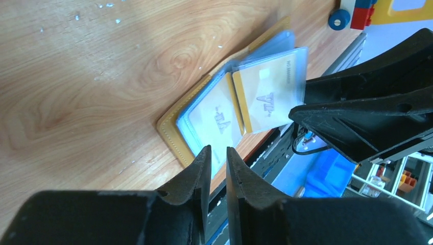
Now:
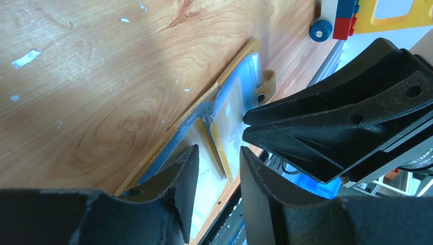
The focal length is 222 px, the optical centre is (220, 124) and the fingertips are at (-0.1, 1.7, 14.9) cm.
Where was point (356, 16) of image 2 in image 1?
[374, 6]
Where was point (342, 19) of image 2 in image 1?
[361, 9]
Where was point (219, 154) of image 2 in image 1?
[241, 106]
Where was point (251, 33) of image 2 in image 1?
[276, 9]
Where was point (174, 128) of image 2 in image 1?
[209, 76]
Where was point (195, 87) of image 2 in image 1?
[226, 46]
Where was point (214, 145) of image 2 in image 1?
[236, 97]
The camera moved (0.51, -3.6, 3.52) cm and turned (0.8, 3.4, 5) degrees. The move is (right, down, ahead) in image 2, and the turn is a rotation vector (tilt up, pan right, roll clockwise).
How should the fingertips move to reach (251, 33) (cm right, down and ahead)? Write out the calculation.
Same point in image 1: (276, 9)
Lens distortion: small
Without the rotation = (276, 9) rotated by (-0.8, -3.4, -5) degrees = (252, 10)
Disparity in y = 10 - 33 = -23 px
Pixels from centre = 10 - 124 = -114 px
Depth = (focal length * move down - pixels from centre * move ahead) / disparity = (222 * (-3.6) - (-114) * 3.52) / (-23) = (-799.2 - (-401.28)) / (-23) = -397.92 / (-23) = 17.3 cm
Right of the camera = (x - centre x) * depth / focal length = (251 - 220) * 17.3 / 222 = 2.4 cm
Down from the camera = (y - centre y) * depth / focal length = (33 - 124) * 17.3 / 222 = -7.1 cm
Offset = (right, down, depth) - fingertips = (2.4, -7.1, 17.3) - (-0.1, 1.7, 14.9) = (2.5, -8.8, 2.4) cm
Between the fingers? no
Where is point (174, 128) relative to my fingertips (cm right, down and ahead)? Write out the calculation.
Same point in image 1: (209, 76)
Lens distortion: small
Without the rotation = (209, 76) rotated by (-0.8, -3.4, -5) degrees = (192, 81)
Disparity in y = 81 - 128 = -47 px
Pixels from centre = 81 - 124 = -43 px
Depth = (focal length * move down - pixels from centre * move ahead) / disparity = (222 * (-3.6) - (-43) * 3.52) / (-47) = (-799.2 - (-151.36)) / (-47) = -647.84 / (-47) = 13.8 cm
Right of the camera = (x - centre x) * depth / focal length = (174 - 220) * 13.8 / 222 = -2.9 cm
Down from the camera = (y - centre y) * depth / focal length = (128 - 124) * 13.8 / 222 = 0.2 cm
Offset = (right, down, depth) - fingertips = (-2.9, 0.2, 13.8) - (-0.1, 1.7, 14.9) = (-2.8, -1.5, -1.1) cm
Between the fingers? maybe
